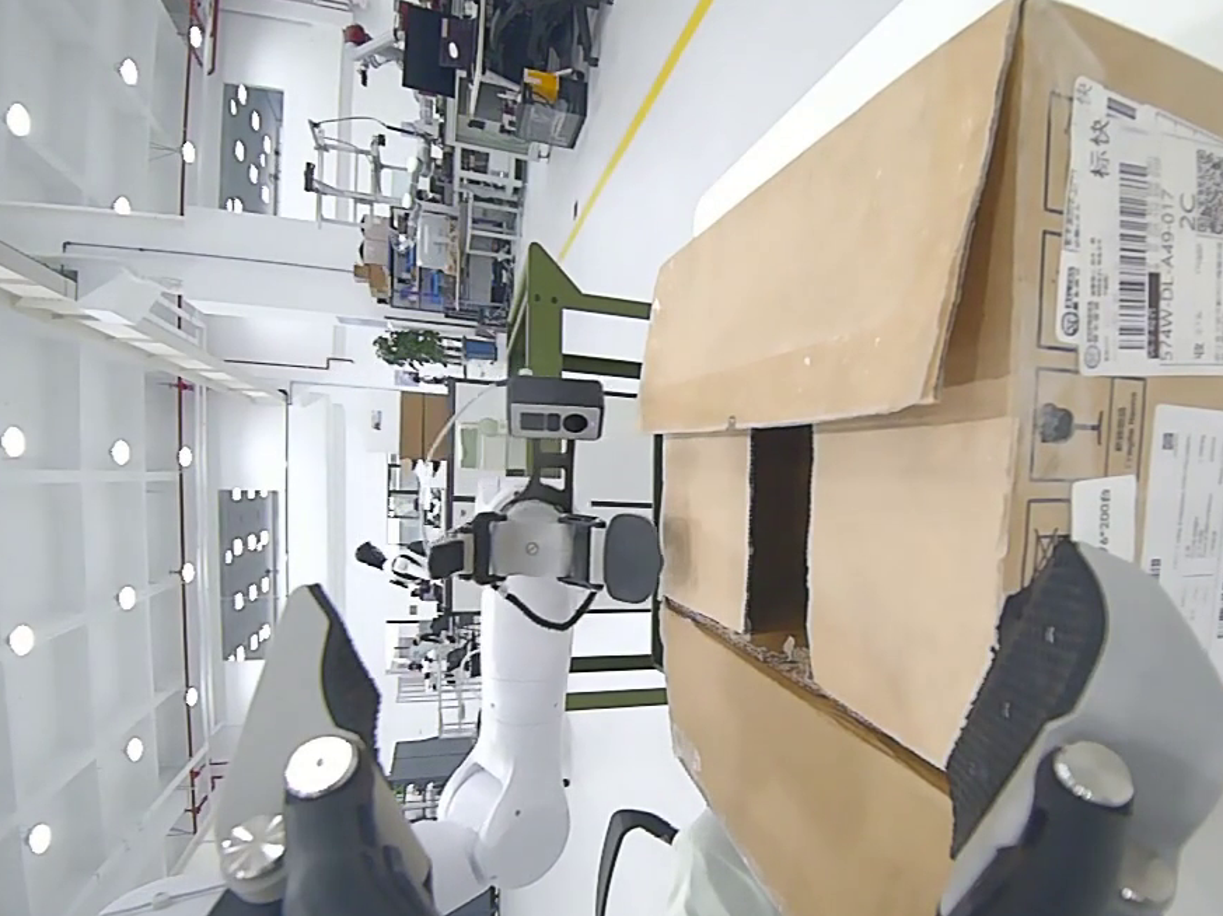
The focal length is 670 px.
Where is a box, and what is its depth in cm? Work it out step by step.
Position in the image: (876, 399)
Edge pixels: (945, 756), (1010, 1)
Span in the image = √((1010 − 945)² + (756 − 1)²) = 758 px
Actual span ≈ 22.4 cm
Depth = focal length × actual span / span in the image = 670 × 22.4 / 758 = 19.8 cm
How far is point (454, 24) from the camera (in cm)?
349.0
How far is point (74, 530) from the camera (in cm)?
524.7
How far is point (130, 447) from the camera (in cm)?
596.3
